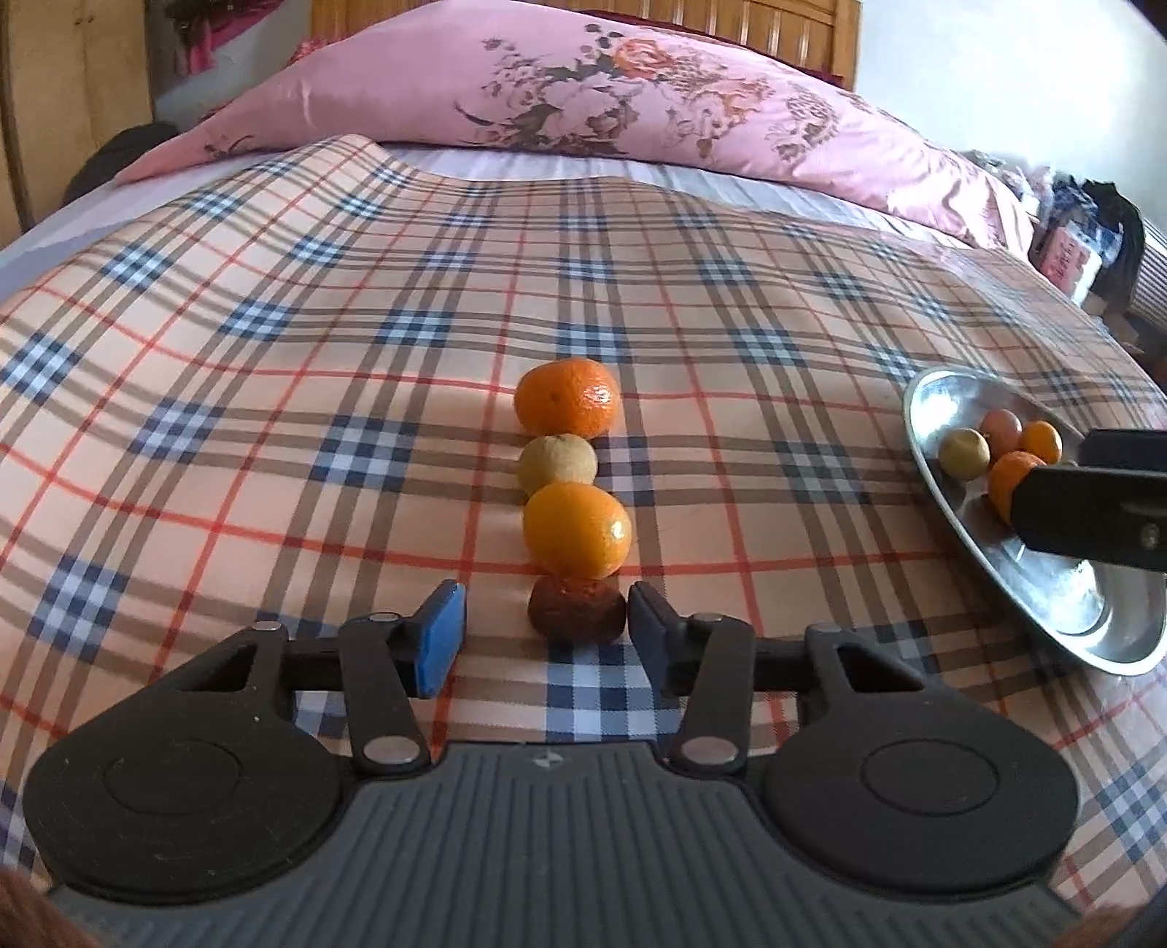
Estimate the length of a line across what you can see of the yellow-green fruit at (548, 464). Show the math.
True size ≈ 3.1 cm
Endpoints: (515, 472), (595, 453)
Size in the image = √((595 - 515)² + (472 - 453)²) = 82 px
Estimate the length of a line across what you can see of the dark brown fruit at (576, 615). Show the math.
True size ≈ 2.0 cm
Endpoints: (576, 582), (576, 645)
Size in the image = 645 - 582 = 63 px
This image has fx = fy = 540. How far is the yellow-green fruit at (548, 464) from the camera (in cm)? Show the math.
Distance from the camera = focal length × true size / size in the image = 540 × 3.1 / 82 = 20.4 cm
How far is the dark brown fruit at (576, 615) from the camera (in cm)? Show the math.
Distance from the camera = focal length × true size / size in the image = 540 × 2.0 / 63 = 17.1 cm
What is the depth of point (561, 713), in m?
0.145
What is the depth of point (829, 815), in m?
0.044
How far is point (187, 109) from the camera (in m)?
1.499
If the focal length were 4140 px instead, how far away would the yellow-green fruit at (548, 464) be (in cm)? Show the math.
Distance from the camera = focal length × true size / size in the image = 4140 × 3.1 / 82 = 156.5 cm
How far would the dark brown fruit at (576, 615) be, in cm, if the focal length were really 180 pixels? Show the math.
Distance from the camera = focal length × true size / size in the image = 180 × 2.0 / 63 = 5.7 cm
